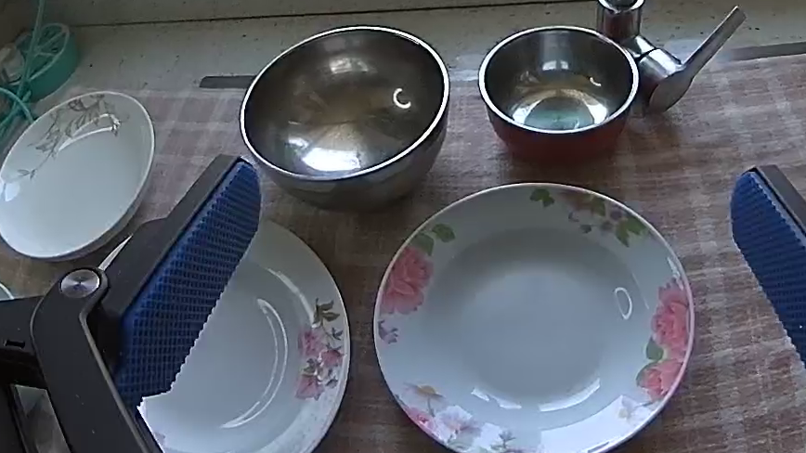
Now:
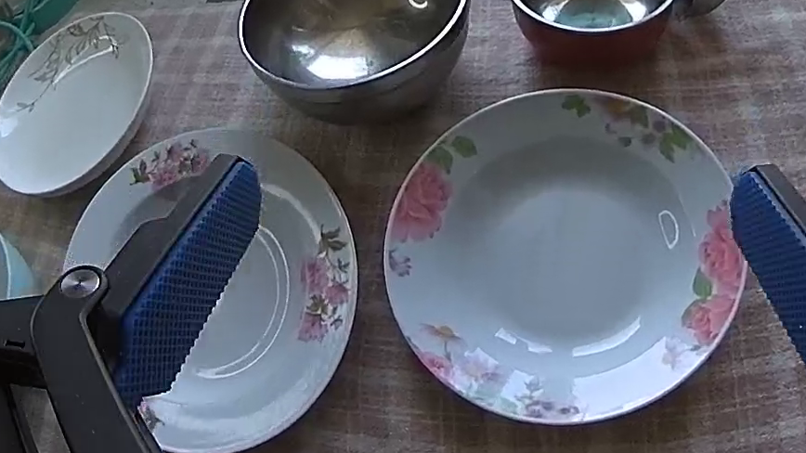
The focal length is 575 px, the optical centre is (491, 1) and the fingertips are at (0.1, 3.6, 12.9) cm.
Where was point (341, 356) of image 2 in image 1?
[336, 412]
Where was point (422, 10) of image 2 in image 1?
[405, 110]
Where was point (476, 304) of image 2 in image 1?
[455, 366]
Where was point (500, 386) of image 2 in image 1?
[476, 437]
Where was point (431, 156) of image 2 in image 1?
[414, 240]
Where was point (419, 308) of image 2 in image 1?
[404, 371]
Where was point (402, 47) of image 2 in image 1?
[388, 143]
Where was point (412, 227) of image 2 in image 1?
[398, 302]
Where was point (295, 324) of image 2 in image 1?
[293, 384]
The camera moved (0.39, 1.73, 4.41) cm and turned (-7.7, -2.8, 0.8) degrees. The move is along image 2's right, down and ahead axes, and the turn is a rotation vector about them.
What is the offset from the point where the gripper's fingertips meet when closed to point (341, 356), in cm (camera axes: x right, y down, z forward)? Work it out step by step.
Same point in image 1: (336, 412)
Lens distortion: too large to triangulate
Depth ≈ 22.8 cm
Right of the camera ≈ -7.1 cm
Down from the camera ≈ 16.8 cm
Offset = (right, down, depth) - fingertips = (-7.1, 16.8, 22.8) - (0.1, 3.6, 12.9) = (-7.2, 13.2, 9.9) cm
Between the fingers? no
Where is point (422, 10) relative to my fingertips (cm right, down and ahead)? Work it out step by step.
Same point in image 1: (405, 110)
Lens distortion: too large to triangulate
Depth ≈ 35.6 cm
Right of the camera = (x - centre x) × depth / focal length = (422 - 491) × 35.6 / 575 = -4.3 cm
Down from the camera = (y - centre y) × depth / focal length = (10 - 1) × 35.6 / 575 = 0.6 cm
Offset = (right, down, depth) - fingertips = (-4.3, 0.6, 35.6) - (0.1, 3.6, 12.9) = (-4.4, -3.0, 22.7) cm
Between the fingers? no
